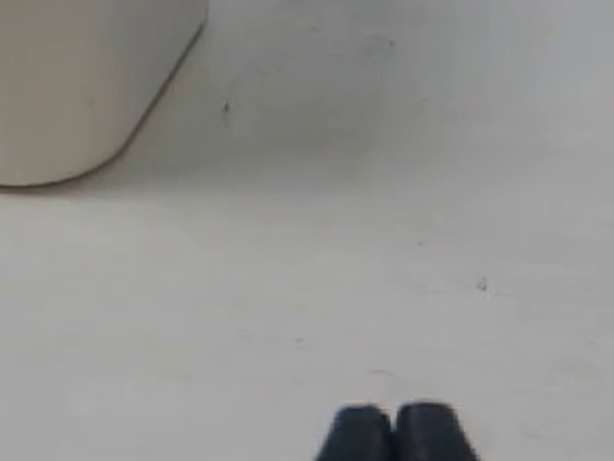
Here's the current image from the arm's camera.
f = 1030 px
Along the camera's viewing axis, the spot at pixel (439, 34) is 24 in out.
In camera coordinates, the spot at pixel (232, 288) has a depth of 17 in.
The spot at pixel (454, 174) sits 19 in from the camera.
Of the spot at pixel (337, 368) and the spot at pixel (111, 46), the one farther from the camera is the spot at pixel (111, 46).
